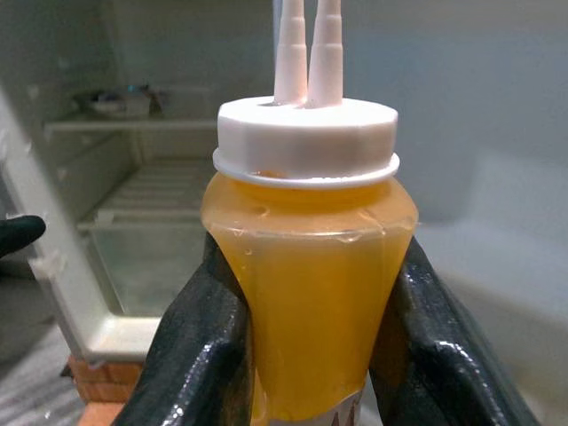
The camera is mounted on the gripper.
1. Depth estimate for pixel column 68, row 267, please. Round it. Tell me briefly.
60 centimetres, roughly.
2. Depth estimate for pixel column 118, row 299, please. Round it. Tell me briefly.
72 centimetres, roughly.
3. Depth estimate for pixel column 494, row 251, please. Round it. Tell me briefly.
28 centimetres, roughly.
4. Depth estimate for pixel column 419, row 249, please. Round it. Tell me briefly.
7 centimetres, roughly.
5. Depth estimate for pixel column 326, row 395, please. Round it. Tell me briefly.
7 centimetres, roughly.
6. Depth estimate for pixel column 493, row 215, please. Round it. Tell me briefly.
28 centimetres, roughly.
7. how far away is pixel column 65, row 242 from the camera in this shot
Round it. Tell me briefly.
59 centimetres.
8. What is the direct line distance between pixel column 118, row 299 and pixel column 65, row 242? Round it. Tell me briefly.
Best guess: 19 centimetres.
